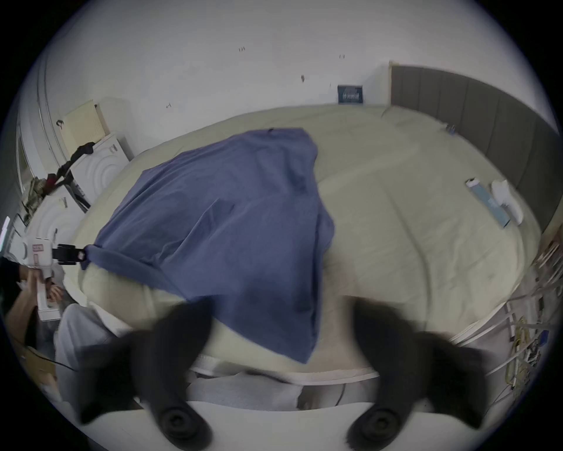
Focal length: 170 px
What is the Euclidean distance between the point at <411, 126> and the point at <360, 184> in cm? Digits only.
37.6

Please tell me the depth of the point at <358, 99> as seen from the camera. Answer in cm. Digits only.
83.4

I want to know how far the point at <411, 126> is from the camera. Answer in cm. Digits only.
34.2

